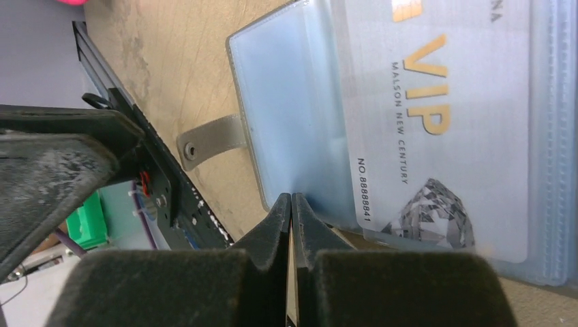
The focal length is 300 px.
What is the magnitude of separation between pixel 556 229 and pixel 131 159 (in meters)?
0.354

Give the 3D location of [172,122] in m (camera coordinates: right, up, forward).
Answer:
(-0.114, 0.043, 0.274)

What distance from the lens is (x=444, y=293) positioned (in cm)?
3.1

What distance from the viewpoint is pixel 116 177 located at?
32.6cm

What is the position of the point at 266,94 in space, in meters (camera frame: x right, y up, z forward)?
(-0.013, 0.036, 0.143)

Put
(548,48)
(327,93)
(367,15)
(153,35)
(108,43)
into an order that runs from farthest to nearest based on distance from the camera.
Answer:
1. (108,43)
2. (153,35)
3. (327,93)
4. (367,15)
5. (548,48)

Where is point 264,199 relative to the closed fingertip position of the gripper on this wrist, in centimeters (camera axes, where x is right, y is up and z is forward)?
(-1.6, -0.3, 2.4)

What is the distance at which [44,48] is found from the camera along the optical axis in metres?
0.472

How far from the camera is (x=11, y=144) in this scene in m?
0.077

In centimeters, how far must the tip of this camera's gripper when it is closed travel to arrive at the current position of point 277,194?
1.3

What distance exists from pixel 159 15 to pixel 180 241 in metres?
0.221

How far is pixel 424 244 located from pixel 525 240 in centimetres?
2.8

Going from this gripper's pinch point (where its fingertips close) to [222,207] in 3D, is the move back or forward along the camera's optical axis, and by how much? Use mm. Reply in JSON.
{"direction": "forward", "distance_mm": 88}

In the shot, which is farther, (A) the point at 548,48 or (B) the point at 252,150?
(B) the point at 252,150

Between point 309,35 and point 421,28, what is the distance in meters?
0.045

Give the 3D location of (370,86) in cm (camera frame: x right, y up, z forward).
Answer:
(2.5, 2.7, 9.9)

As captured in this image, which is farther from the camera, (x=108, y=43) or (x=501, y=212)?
(x=108, y=43)

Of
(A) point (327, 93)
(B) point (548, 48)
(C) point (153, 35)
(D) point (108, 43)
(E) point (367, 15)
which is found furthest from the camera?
(D) point (108, 43)

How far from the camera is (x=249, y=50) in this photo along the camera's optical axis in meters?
0.142

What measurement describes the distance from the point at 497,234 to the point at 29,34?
2.077ft

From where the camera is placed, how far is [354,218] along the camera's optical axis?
0.123m

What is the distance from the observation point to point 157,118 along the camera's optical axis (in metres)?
0.302

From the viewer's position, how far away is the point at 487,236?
8.4cm

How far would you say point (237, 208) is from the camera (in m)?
0.219

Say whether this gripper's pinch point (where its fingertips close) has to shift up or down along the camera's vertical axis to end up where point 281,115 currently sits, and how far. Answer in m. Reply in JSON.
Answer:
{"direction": "up", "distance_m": 0.040}

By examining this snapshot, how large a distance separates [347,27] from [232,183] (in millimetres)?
145

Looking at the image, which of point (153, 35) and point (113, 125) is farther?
point (153, 35)
